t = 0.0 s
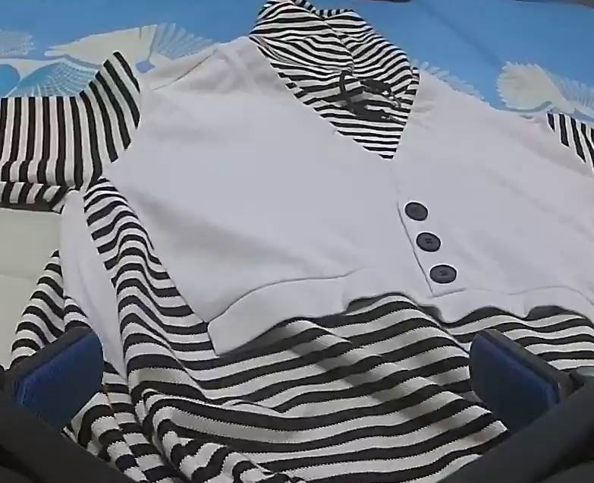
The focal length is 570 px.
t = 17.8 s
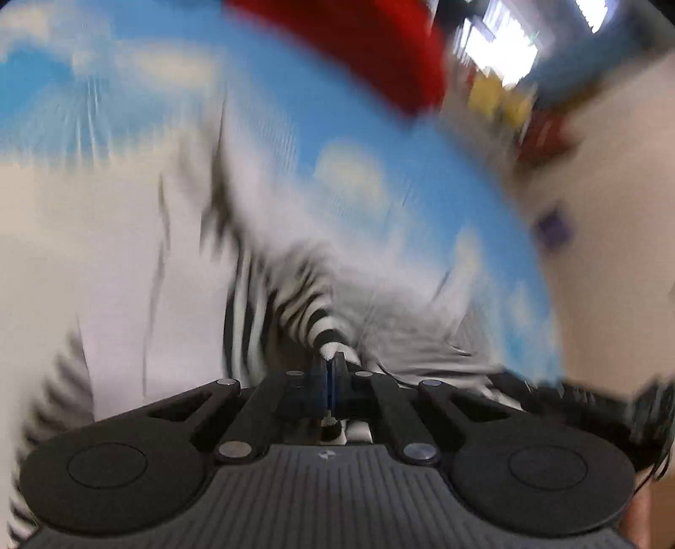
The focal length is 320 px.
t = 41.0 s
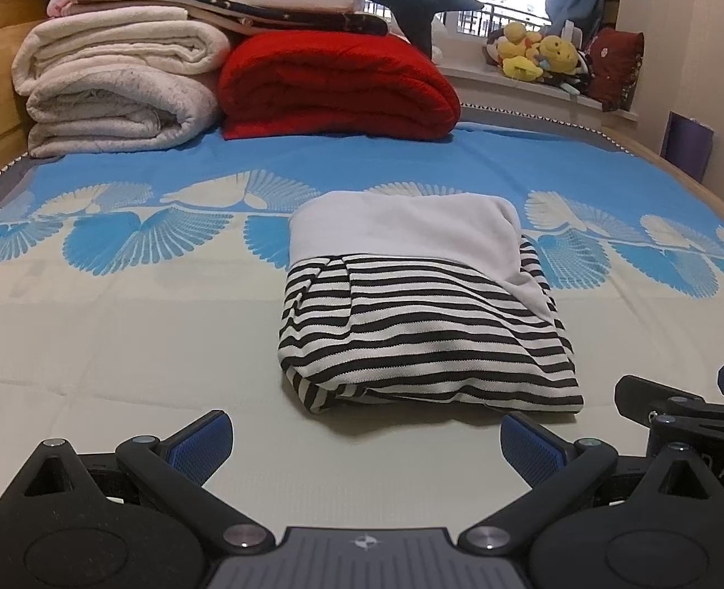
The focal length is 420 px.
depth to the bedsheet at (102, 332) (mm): 376
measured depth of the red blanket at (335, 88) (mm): 859
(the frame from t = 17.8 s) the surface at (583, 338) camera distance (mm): 1113
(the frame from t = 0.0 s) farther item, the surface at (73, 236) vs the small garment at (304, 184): small garment at (304, 184)
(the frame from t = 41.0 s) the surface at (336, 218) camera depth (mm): 419
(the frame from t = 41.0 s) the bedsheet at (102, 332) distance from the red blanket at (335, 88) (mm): 732
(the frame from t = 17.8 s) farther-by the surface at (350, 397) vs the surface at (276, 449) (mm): 40
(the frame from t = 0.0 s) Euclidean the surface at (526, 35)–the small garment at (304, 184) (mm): 715
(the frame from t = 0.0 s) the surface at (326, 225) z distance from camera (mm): 457
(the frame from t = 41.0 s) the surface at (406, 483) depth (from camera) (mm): 280
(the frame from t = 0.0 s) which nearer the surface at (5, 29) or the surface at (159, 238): surface at (159, 238)
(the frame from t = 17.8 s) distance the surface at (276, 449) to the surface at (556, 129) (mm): 1779
